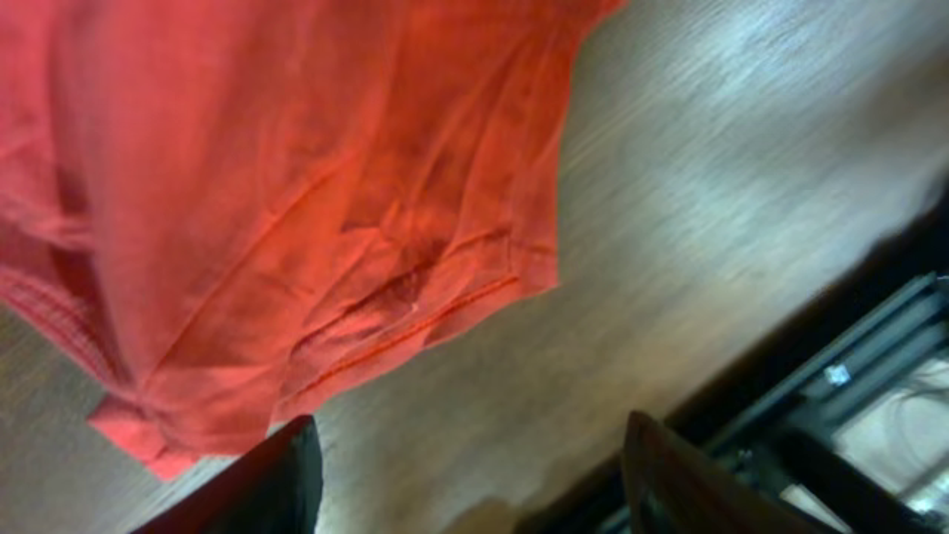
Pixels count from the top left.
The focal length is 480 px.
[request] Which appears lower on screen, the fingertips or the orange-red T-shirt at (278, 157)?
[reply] the fingertips
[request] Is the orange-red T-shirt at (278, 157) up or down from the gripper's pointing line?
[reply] up
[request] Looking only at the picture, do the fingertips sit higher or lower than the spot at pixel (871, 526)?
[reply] higher
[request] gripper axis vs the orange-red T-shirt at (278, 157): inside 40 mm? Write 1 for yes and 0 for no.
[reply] 0
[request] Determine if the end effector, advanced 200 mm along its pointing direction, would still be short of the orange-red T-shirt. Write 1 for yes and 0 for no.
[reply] 0
